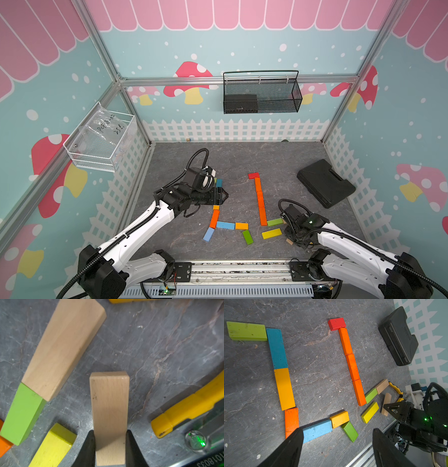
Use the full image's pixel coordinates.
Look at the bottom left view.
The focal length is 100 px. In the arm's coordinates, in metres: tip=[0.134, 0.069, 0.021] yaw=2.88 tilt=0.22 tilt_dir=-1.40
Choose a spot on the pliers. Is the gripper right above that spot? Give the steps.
Pliers: pixel (200, 394)
Spot straight below the gripper: (111, 438)
Error right in the picture ≈ 0.077 m
Error up in the picture ≈ 0.042 m
Picture right, in the arm's axes = (cos(yaw), sin(yaw)) = (cos(2.88), sin(2.88)) = (-0.966, 0.259)
Picture up, in the arm's axes = (-sin(yaw), cos(yaw)) = (-0.259, -0.966)
Move = error right · picture right + error up · picture up = 0.077 · (-0.966, 0.259) + 0.042 · (-0.259, -0.966) = (-0.085, -0.021) m
Goal = tip + move = (0.134, 0.069) + (-0.085, -0.021) = (0.049, 0.048) m
Length of the move = √((-0.085)² + (-0.021)²) = 0.088 m
Lined up (within 0.02 m)? 0.088 ≥ 0.02, so no
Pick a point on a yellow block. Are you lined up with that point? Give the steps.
Yellow block: pixel (52, 448)
Spot straight below the gripper: (111, 438)
Error right in the picture ≈ -0.067 m
Error up in the picture ≈ -0.024 m
Picture right, in the arm's axes = (cos(yaw), sin(yaw)) = (cos(2.88), sin(2.88)) = (-0.966, 0.259)
Picture up, in the arm's axes = (-sin(yaw), cos(yaw)) = (-0.259, -0.966)
Move = error right · picture right + error up · picture up = -0.067 · (-0.966, 0.259) + (-0.024) · (-0.259, -0.966) = (0.071, 0.006) m
Goal = tip + move = (0.134, 0.069) + (0.071, 0.006) = (0.205, 0.075) m
Length of the move = √(0.071² + 0.006²) = 0.071 m
Lined up (within 0.02 m)? 0.071 ≥ 0.02, so no
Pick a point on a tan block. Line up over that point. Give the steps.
Tan block: pixel (109, 411)
Spot straight below the gripper: (111, 438)
Error right in the picture ≈ -0.001 m
Error up in the picture ≈ 0.032 m
Picture right, in the arm's axes = (cos(yaw), sin(yaw)) = (cos(2.88), sin(2.88)) = (-0.966, 0.259)
Picture up, in the arm's axes = (-sin(yaw), cos(yaw)) = (-0.259, -0.966)
Move = error right · picture right + error up · picture up = -0.001 · (-0.966, 0.259) + 0.032 · (-0.259, -0.966) = (-0.007, -0.031) m
Goal = tip + move = (0.134, 0.069) + (-0.007, -0.031) = (0.127, 0.038) m
Length of the move = √((-0.007)² + (-0.031)²) = 0.032 m
Lined up already (within 0.02 m)? 0.032 ≥ 0.02, so no
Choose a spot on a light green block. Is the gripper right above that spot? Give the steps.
Light green block: pixel (22, 414)
Spot straight below the gripper: (111, 438)
Error right in the picture ≈ -0.096 m
Error up in the picture ≈ 0.015 m
Picture right, in the arm's axes = (cos(yaw), sin(yaw)) = (cos(2.88), sin(2.88)) = (-0.966, 0.259)
Picture up, in the arm's axes = (-sin(yaw), cos(yaw)) = (-0.259, -0.966)
Move = error right · picture right + error up · picture up = -0.096 · (-0.966, 0.259) + 0.015 · (-0.259, -0.966) = (0.089, -0.039) m
Goal = tip + move = (0.134, 0.069) + (0.089, -0.039) = (0.223, 0.030) m
Length of the move = √(0.089² + (-0.039)²) = 0.097 m
Lined up (within 0.02 m)? 0.097 ≥ 0.02, so no
